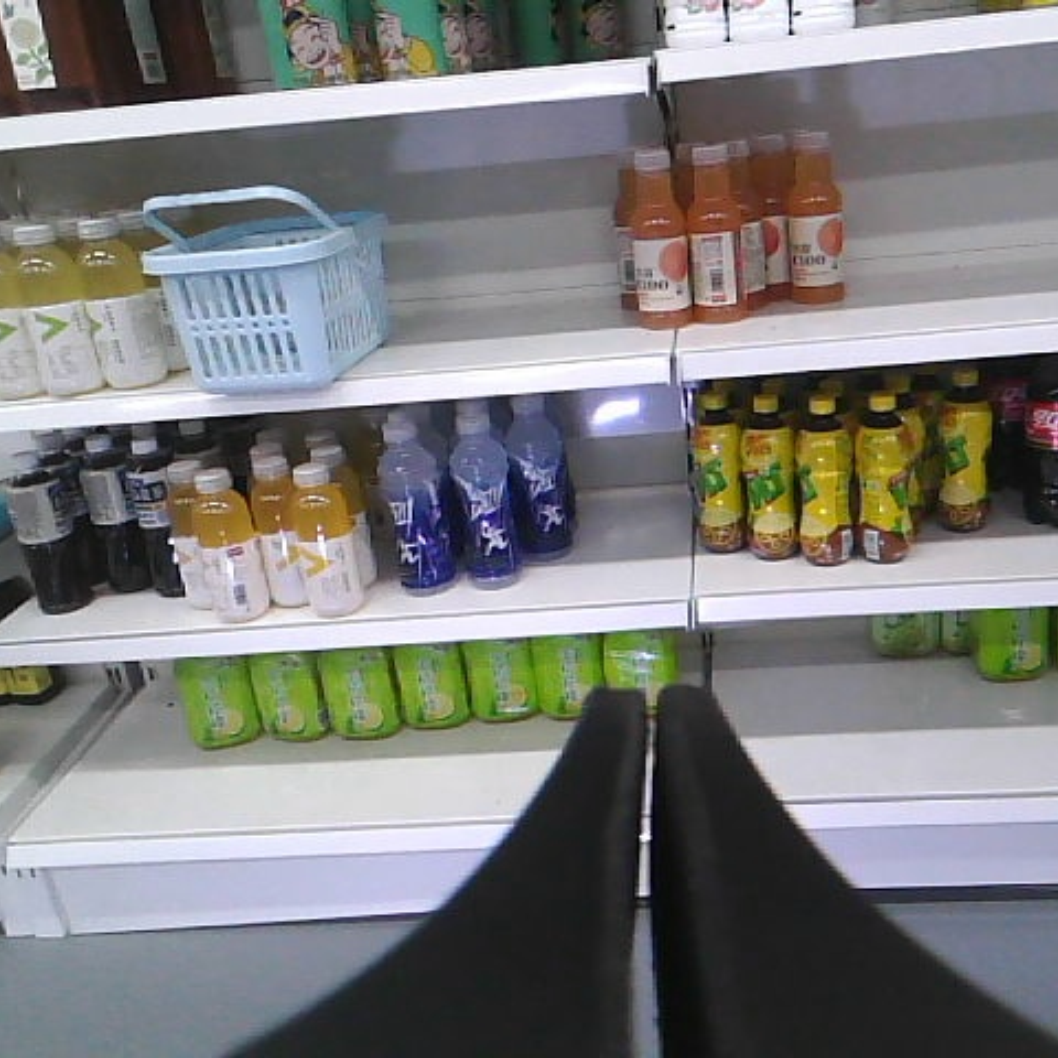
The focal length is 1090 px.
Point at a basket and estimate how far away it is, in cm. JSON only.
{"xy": [265, 300], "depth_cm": 112.4}
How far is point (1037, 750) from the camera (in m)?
1.363
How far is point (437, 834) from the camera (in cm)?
134.8
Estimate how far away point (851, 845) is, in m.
1.338
